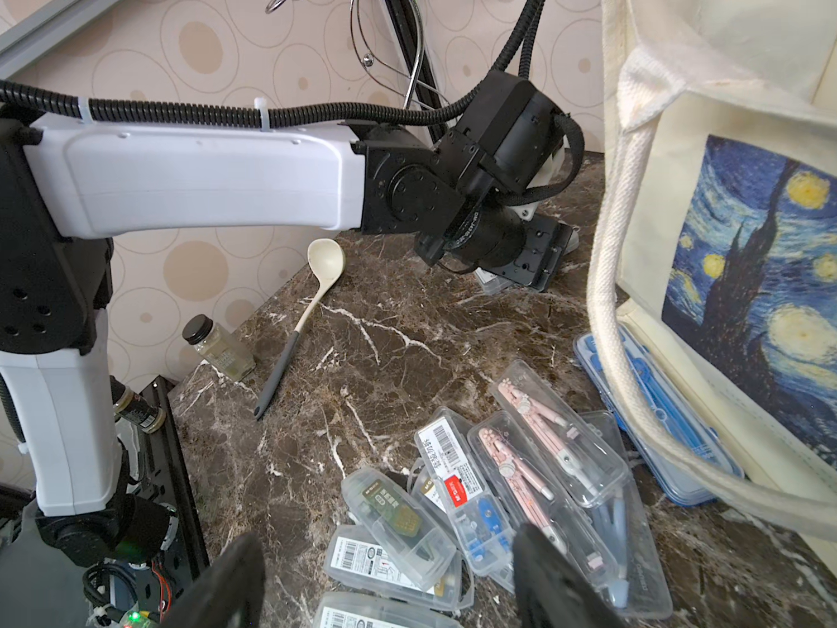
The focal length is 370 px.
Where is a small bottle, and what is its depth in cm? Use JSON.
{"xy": [215, 343], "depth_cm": 53.8}
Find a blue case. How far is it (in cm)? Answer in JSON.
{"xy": [684, 424], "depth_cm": 29.3}
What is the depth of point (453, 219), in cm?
28.2
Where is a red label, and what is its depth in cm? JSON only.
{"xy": [457, 490], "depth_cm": 31.8}
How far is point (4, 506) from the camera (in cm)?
61.9
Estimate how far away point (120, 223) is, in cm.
20.6
